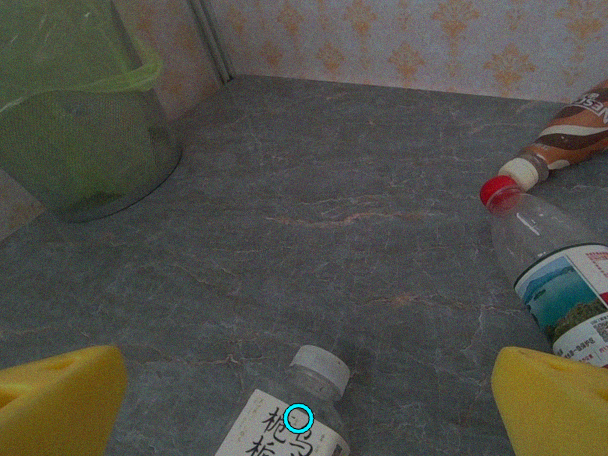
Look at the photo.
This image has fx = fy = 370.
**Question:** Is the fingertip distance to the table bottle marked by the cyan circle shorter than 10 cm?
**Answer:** No

